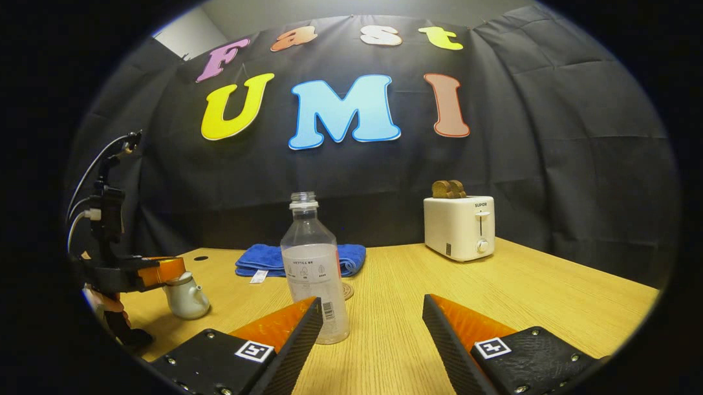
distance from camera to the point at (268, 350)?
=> 0.06 metres.
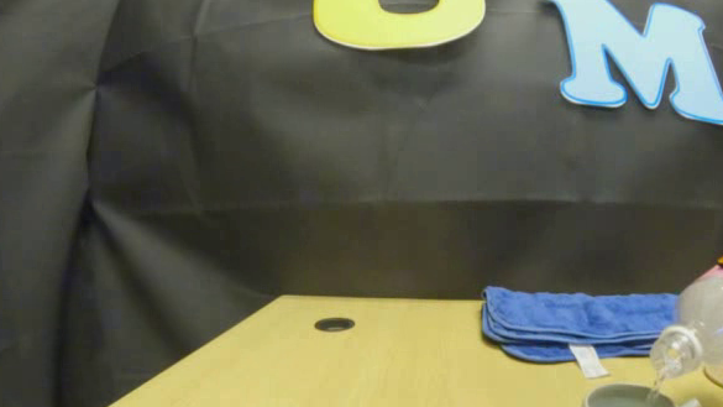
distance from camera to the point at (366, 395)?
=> 0.33 metres.
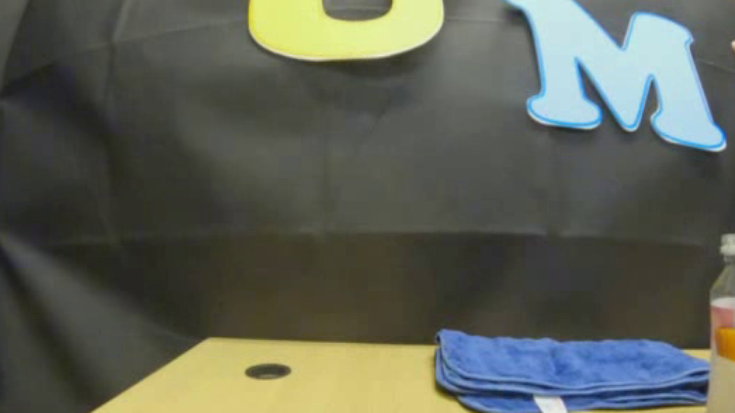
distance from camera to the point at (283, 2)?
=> 0.69 metres.
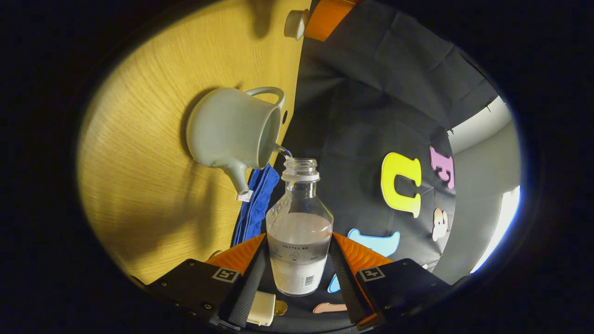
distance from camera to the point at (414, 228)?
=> 0.50 metres.
